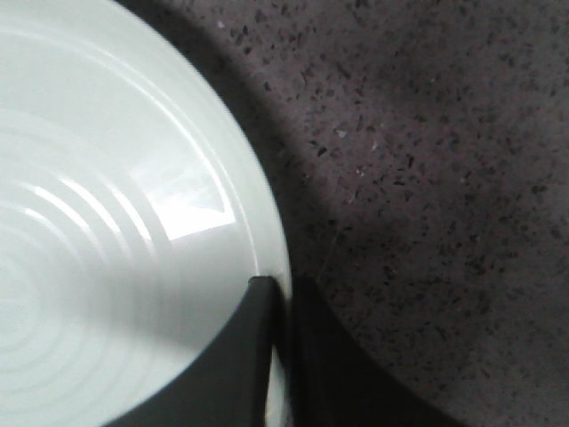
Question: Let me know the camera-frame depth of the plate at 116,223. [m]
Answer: 0.135 m

